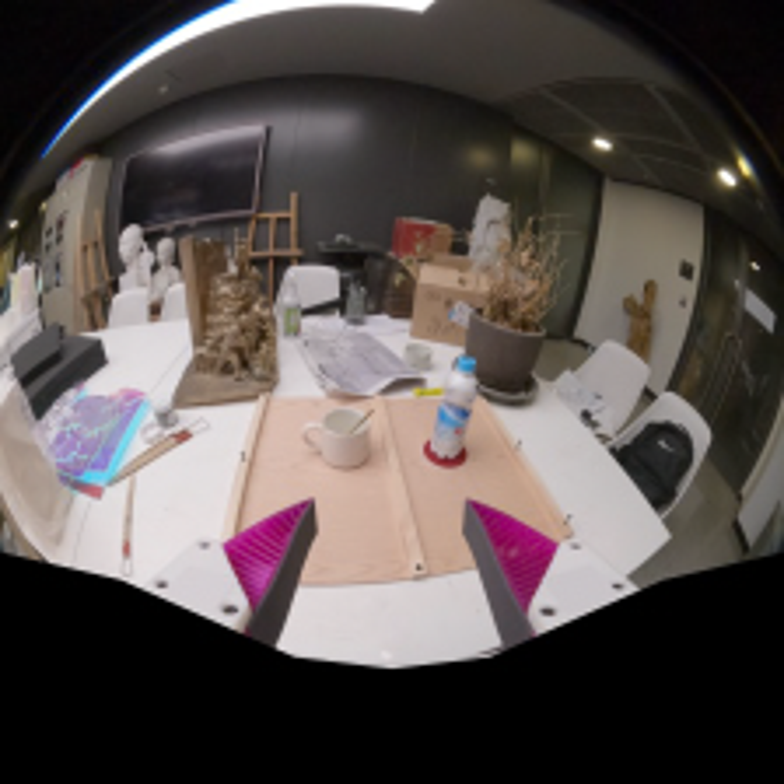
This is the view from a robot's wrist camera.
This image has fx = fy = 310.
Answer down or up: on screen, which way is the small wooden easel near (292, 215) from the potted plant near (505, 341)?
up

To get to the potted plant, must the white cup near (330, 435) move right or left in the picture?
right

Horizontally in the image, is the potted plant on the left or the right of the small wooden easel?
right

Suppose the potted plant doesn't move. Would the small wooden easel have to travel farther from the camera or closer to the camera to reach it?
closer

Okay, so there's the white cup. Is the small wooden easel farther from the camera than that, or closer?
farther

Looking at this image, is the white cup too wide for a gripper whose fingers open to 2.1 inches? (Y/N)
Y

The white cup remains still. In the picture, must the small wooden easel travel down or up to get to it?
down

